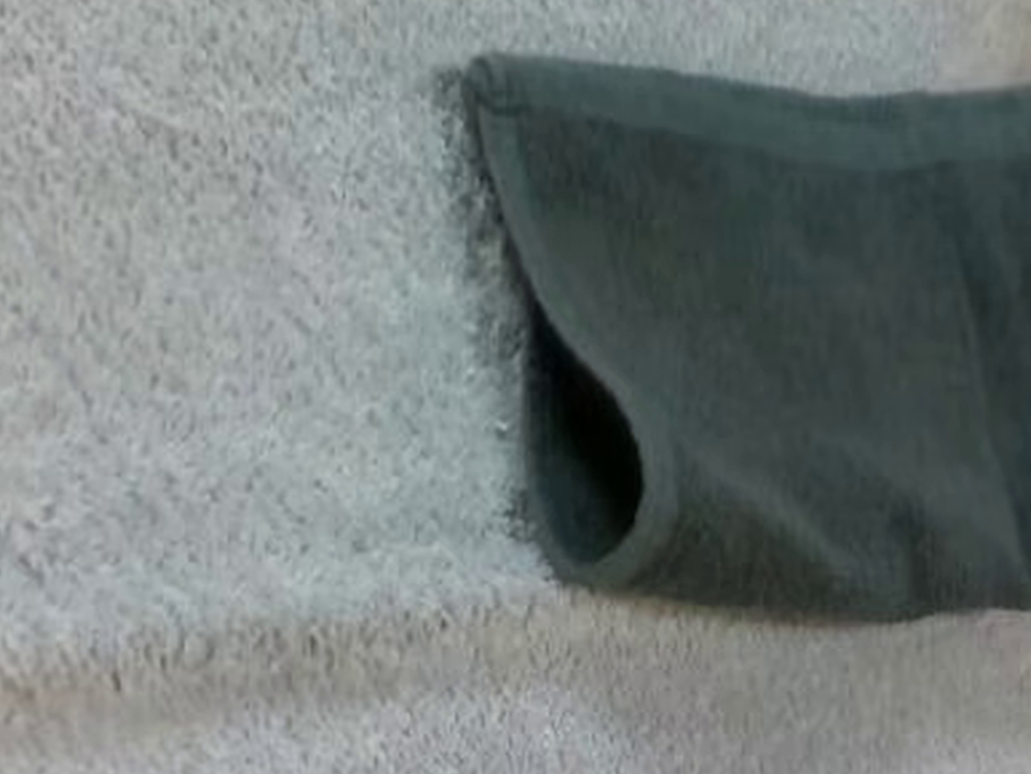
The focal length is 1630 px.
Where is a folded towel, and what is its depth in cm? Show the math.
Location: (941, 389)
Edge pixels: (965, 94), (1030, 607)
Size in pixels = sqrt((1030 - 965)**2 + (607 - 94)**2) = 517 px
Physical size ~ 14.5 cm
Distance = focal length * physical size / size in pixels = 1630 * 14.5 / 517 = 45.7 cm
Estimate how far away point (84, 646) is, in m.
0.289
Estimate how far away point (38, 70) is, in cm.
30.6
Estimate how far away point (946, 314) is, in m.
0.438
